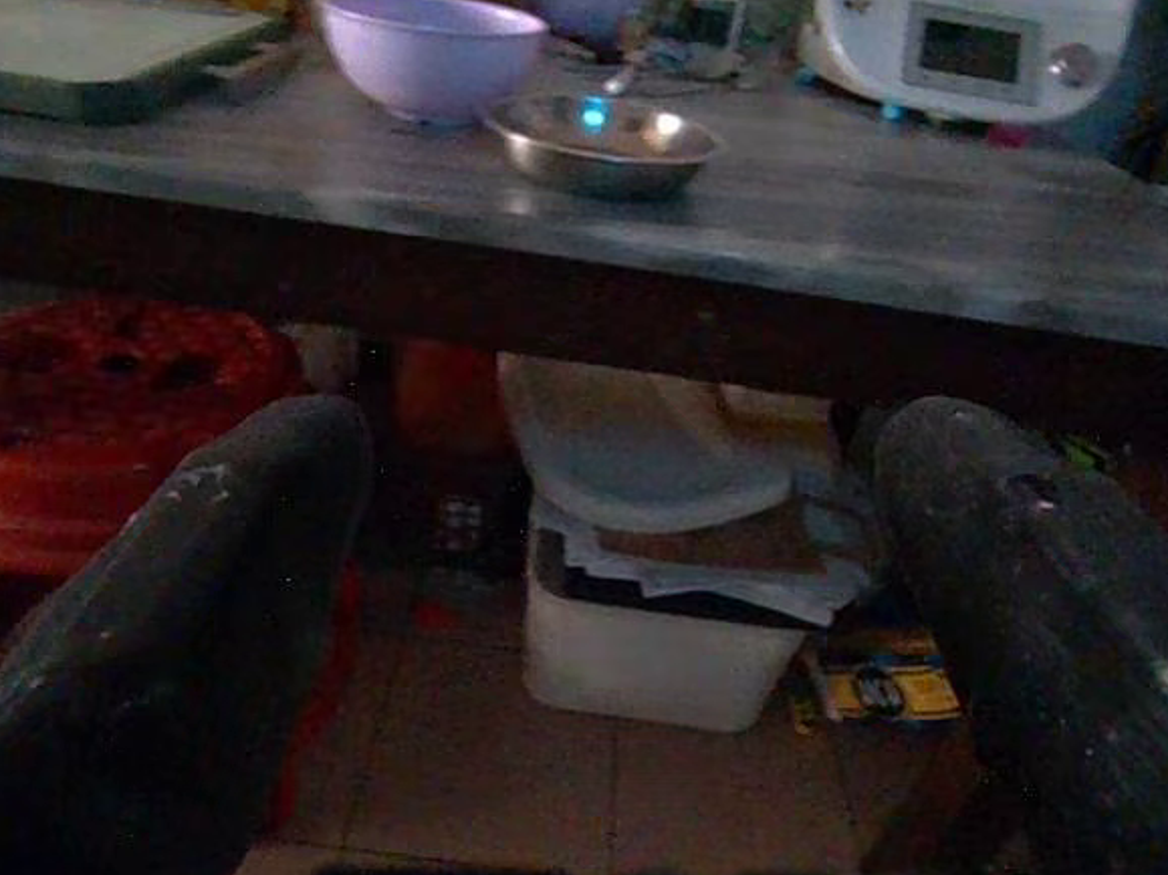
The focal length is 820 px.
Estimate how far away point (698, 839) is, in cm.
87.2
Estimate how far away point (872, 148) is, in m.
0.643
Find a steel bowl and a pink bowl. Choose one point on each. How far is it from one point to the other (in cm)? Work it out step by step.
Steel bowl: at (602, 166), depth ≈ 43.0 cm
Pink bowl: at (432, 55), depth ≈ 48.8 cm
Difference across the image ≈ 13.0 cm
Depth difference = 48.8 - 43.0 = 5.8 cm
Straight-line distance = sqrt(difference across the image^2 + depth difference^2) = sqrt(13.0^2 + 5.8^2) = 14.2 cm
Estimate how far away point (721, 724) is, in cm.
98.6
